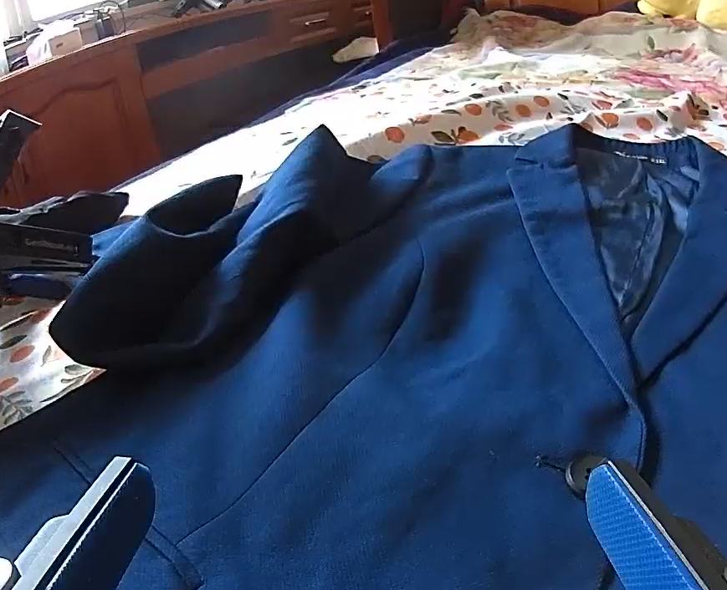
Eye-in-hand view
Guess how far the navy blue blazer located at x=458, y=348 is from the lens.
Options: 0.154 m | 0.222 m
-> 0.222 m
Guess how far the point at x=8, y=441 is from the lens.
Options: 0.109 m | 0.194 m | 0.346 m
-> 0.194 m
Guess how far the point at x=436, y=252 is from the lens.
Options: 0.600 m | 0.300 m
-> 0.300 m
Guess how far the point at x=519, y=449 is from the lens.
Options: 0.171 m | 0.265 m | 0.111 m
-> 0.171 m
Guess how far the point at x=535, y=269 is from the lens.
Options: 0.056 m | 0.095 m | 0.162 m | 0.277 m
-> 0.277 m
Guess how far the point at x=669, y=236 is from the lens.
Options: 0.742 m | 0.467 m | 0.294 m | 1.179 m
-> 0.294 m
